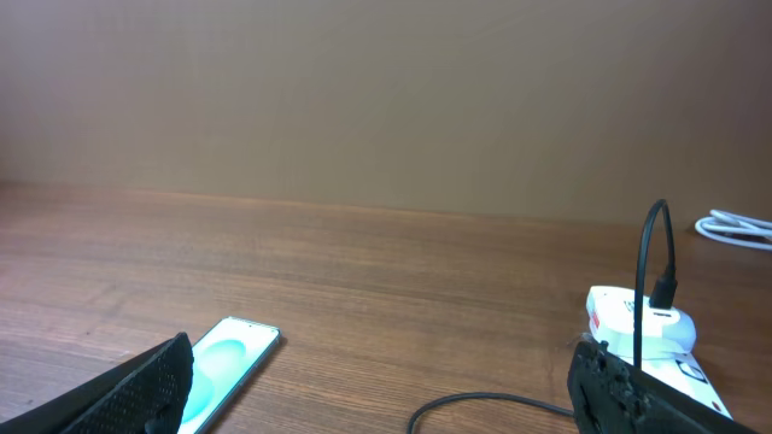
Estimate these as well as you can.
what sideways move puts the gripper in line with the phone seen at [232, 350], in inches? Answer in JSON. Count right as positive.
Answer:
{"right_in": -5.4}
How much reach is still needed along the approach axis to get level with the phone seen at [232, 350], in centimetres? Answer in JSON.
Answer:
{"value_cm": 19.7}
